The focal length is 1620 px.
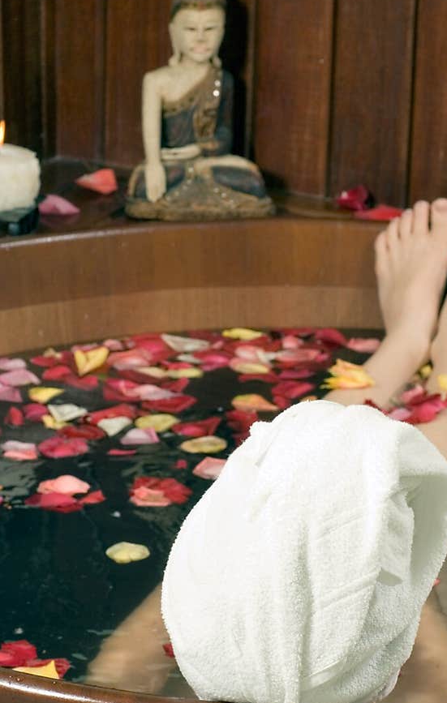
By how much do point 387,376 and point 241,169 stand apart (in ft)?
1.77

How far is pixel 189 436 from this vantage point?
2.40 meters

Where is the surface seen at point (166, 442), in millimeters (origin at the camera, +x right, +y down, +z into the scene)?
(-84, 134, 2376)

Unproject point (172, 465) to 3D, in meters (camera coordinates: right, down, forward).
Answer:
(-0.07, 0.16, 2.31)

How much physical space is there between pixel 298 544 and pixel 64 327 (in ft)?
5.04

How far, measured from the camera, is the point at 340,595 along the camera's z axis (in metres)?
1.33

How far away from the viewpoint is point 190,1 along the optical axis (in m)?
2.82

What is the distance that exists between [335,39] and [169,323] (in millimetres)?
638

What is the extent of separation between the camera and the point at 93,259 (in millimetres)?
2849

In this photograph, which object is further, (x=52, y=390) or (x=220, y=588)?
(x=52, y=390)

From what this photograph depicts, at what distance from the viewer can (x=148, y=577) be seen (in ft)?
6.62

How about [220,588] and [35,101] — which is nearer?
[220,588]

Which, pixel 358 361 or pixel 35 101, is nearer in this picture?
pixel 358 361

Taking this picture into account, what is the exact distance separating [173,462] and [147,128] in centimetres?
81

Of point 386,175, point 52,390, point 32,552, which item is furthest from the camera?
point 386,175

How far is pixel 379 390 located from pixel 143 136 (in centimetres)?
78

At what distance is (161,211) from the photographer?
2906 mm

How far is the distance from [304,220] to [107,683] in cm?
131

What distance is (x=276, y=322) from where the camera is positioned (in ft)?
9.54

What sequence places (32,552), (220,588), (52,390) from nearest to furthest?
(220,588), (32,552), (52,390)

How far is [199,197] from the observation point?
2.91 metres

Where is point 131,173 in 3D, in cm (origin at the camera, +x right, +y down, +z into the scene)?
(-18, -36, 323)

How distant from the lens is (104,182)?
3140 millimetres
